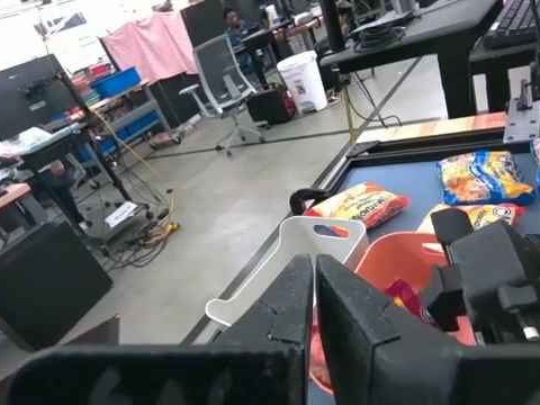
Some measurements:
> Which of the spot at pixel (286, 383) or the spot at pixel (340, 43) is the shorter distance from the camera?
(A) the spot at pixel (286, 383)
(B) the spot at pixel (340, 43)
A
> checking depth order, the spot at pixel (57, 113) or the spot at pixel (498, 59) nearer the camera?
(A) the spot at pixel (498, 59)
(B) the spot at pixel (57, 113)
A
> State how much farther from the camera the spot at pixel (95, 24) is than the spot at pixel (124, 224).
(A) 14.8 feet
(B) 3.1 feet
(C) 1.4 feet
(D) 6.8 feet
D
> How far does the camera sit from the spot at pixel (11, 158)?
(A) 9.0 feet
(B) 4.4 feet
A
